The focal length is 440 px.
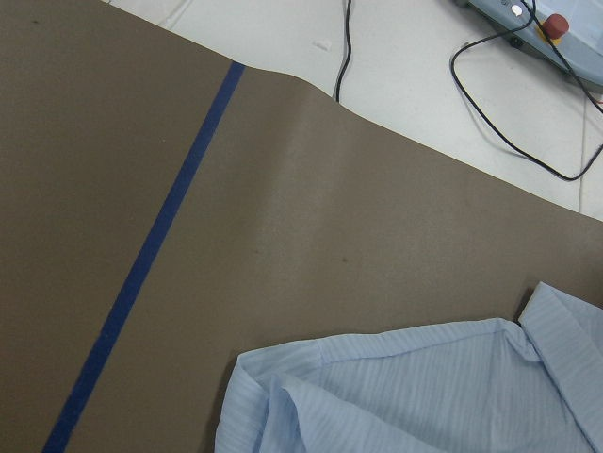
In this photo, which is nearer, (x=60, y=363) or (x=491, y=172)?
(x=60, y=363)

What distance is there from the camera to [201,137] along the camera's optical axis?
301mm

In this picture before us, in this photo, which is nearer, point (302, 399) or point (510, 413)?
point (302, 399)

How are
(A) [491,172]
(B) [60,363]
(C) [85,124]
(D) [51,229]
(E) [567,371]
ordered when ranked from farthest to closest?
(A) [491,172]
(E) [567,371]
(C) [85,124]
(D) [51,229]
(B) [60,363]

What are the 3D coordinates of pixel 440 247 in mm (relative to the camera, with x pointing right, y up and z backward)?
(102, -14, -324)

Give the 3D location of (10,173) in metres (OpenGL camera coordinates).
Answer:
(-0.173, 0.033, -0.260)

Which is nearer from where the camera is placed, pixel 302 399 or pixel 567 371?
pixel 302 399

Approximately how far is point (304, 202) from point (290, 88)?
9.3 cm

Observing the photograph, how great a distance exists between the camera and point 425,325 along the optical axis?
0.301 metres

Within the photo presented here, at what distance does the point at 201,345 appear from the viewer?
25.7cm

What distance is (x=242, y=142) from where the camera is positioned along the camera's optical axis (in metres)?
0.309

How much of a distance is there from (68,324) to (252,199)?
5.20 inches

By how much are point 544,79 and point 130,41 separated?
51.5 centimetres

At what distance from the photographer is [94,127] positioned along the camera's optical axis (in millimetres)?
283

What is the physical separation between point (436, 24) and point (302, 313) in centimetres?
44.7

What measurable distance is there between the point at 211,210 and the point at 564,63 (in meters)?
0.513

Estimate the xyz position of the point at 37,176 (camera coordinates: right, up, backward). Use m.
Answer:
(-0.160, 0.032, -0.264)

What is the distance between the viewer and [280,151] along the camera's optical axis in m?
0.314

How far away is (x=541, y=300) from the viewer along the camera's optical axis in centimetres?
32.3

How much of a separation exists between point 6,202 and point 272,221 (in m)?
0.158

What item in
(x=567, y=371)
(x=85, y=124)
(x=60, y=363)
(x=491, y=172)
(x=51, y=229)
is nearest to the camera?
(x=60, y=363)

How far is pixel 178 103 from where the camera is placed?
0.305 m

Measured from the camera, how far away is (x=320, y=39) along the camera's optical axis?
1.619ft
